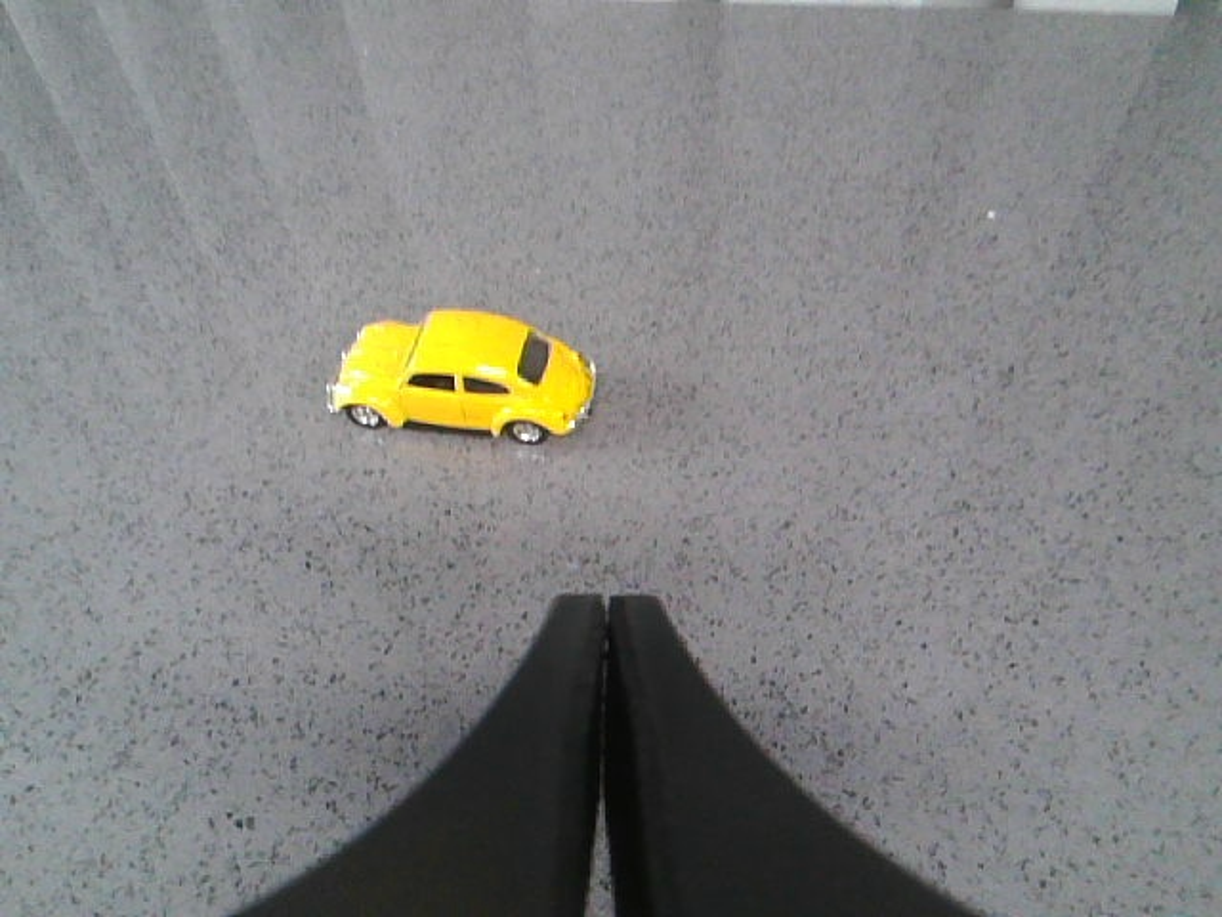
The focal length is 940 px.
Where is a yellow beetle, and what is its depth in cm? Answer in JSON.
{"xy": [468, 371], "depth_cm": 36.7}
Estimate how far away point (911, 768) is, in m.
0.299
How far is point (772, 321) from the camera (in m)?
0.426
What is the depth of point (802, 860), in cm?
6.3
